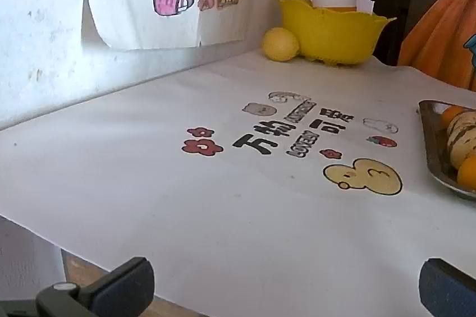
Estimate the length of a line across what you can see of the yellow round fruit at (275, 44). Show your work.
Physical span ~ 6.0 cm
Opposite edges: (261, 44), (298, 44)
Span in the image = 298 - 261 = 37 px
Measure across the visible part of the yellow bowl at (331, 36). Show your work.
Physical span ~ 16.7 cm
Opposite edges: (282, 23), (375, 45)
Span in the image = sqrt((375 - 282)**2 + (45 - 23)**2) = 96 px
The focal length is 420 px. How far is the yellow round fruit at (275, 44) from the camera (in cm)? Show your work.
Distance from the camera = focal length * physical span / span in the image = 420 * 6.0 / 37 = 68.1 cm
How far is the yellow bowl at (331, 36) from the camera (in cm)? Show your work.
Distance from the camera = focal length * physical span / span in the image = 420 * 16.7 / 96 = 73.1 cm
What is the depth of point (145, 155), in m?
0.283
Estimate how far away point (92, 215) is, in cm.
20.7
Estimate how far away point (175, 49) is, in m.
0.486
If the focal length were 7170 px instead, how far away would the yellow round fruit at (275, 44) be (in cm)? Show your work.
Distance from the camera = focal length * physical span / span in the image = 7170 * 6.0 / 37 = 1162.7 cm
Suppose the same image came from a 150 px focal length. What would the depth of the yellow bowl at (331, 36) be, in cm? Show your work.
Distance from the camera = focal length * physical span / span in the image = 150 * 16.7 / 96 = 26.1 cm
